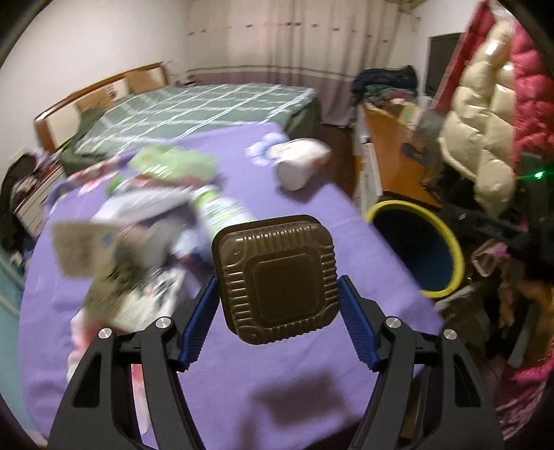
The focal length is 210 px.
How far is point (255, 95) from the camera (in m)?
1.512
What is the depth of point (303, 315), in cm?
9.9
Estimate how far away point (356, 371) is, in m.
0.158
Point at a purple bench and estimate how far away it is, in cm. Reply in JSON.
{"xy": [312, 397], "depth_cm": 14.3}
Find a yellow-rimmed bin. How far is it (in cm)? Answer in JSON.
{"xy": [417, 252], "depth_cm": 42.9}
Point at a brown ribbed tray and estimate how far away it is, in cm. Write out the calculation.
Pixel: (275, 280)
Edges: (219, 289), (336, 269)
Apparent span = √((336 − 219)² + (289 − 269)²) = 119 px
Physical span ≈ 5.9 cm
Distance = focal length × physical span / apparent span = 210 × 5.9 / 119 = 10.4 cm
